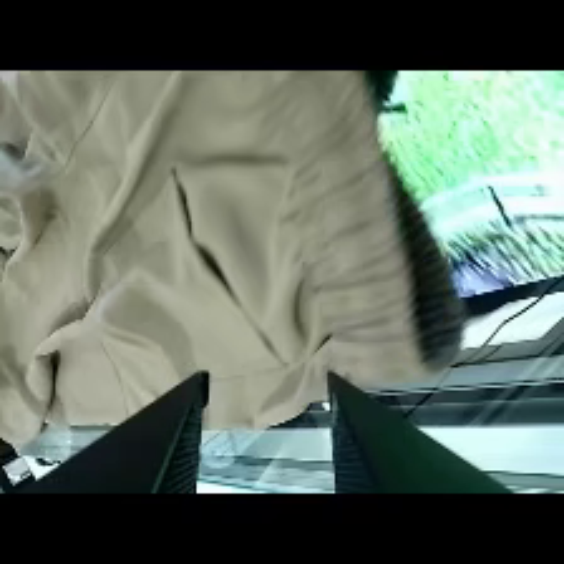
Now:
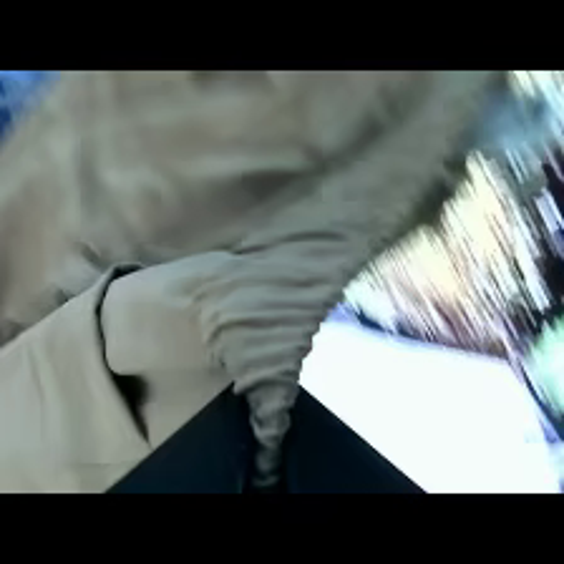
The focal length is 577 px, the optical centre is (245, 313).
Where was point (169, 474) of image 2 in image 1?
on the gripper
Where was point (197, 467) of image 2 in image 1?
on the gripper
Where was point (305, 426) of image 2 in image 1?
on the gripper
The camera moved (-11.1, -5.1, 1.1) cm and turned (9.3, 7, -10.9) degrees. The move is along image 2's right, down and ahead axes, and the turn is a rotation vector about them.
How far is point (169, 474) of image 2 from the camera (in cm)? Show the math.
Same point in image 1: it moves with the camera, so can't triangulate
Estimated depth ≈ 10.6 cm
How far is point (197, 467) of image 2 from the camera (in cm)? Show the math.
Same point in image 1: it moves with the camera, so can't triangulate
Estimated depth ≈ 10.8 cm
